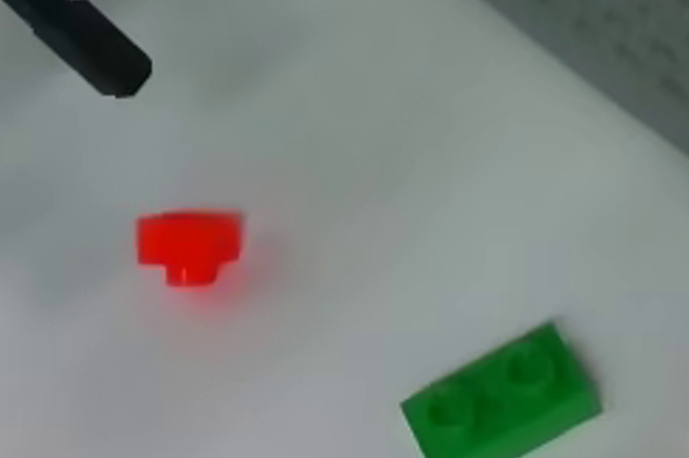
Guess the length of the small red block at (187, 248).
2.2 centimeters
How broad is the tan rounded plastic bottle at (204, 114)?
Tan rounded plastic bottle not found
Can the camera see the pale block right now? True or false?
False
